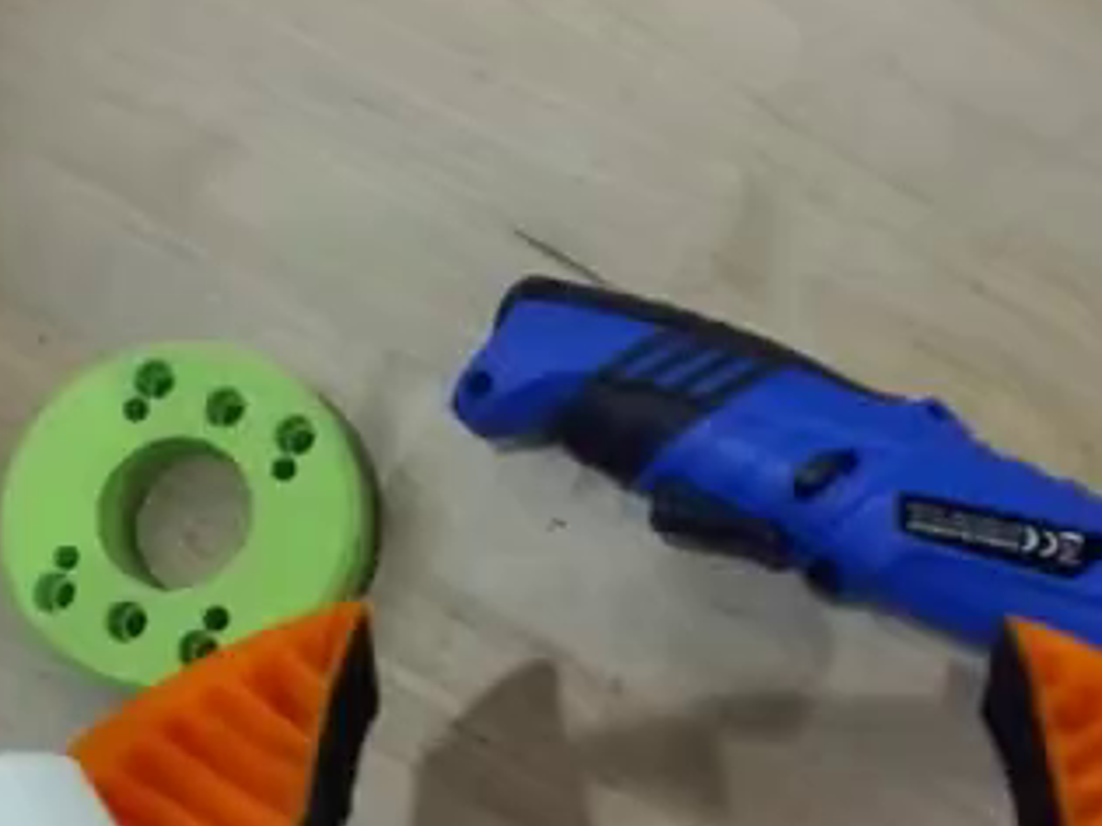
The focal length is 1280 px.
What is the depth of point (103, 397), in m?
0.311
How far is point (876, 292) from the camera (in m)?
0.340
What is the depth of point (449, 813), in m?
0.323
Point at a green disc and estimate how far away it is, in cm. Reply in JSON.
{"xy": [176, 400], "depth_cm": 31.0}
